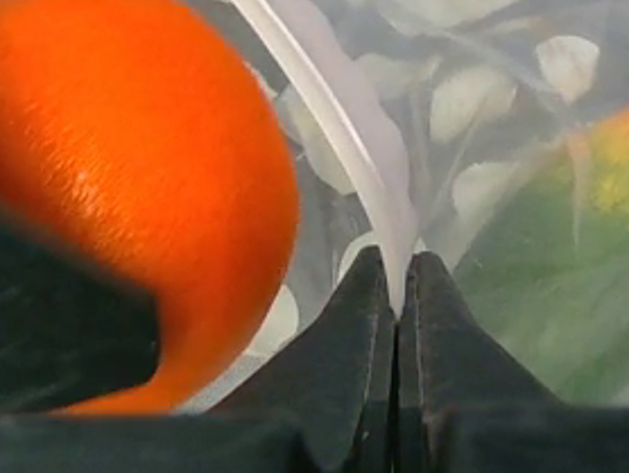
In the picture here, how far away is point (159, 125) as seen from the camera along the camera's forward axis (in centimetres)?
14.8

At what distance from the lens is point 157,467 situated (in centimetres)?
3.5

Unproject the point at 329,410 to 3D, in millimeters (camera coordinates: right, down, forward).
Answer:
(2, 16, 83)

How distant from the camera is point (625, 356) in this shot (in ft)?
0.995

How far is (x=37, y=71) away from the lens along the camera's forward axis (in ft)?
0.482

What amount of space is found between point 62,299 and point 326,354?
0.044m

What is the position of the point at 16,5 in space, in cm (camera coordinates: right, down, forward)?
(-5.1, -4.0, 15.5)

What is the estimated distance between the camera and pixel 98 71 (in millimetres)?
149

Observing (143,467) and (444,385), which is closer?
(143,467)

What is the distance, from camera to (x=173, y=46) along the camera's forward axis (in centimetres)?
15.7

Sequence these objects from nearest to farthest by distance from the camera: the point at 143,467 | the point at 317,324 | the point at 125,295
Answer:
the point at 143,467, the point at 317,324, the point at 125,295

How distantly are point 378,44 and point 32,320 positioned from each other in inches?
8.66

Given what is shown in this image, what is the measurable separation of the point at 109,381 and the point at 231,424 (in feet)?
0.330

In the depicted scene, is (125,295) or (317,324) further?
(125,295)

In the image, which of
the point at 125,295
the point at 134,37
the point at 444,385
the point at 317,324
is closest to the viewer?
the point at 444,385

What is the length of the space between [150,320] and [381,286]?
3.5 centimetres

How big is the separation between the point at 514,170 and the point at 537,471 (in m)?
0.280

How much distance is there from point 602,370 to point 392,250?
7.57 inches

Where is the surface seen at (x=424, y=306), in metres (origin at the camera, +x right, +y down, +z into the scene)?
(0.014, 0.009, 0.115)

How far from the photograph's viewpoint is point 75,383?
0.433 feet

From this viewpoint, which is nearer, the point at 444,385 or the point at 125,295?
the point at 444,385

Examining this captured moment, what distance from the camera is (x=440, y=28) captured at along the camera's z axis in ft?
1.053

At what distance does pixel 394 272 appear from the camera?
13.3 cm
